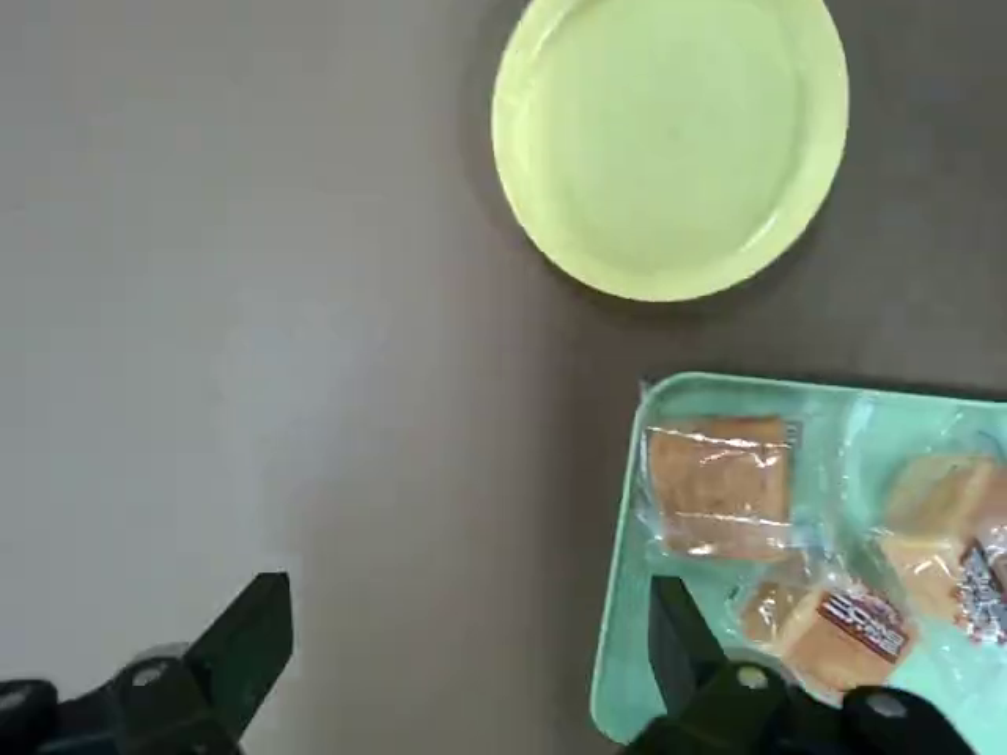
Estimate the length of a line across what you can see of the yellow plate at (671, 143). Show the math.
Actual span: about 18.4 cm
Edges: (494, 151), (842, 151)
Span in the image = 842 - 494 = 348 px
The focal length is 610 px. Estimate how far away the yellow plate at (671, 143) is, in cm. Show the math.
Depth = focal length * actual span / span in the image = 610 * 18.4 / 348 = 32.3 cm
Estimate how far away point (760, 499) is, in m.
0.337
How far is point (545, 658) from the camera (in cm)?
41.8
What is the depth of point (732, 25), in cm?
31.8
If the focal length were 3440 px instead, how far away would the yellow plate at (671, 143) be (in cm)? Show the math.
Depth = focal length * actual span / span in the image = 3440 * 18.4 / 348 = 181.9 cm
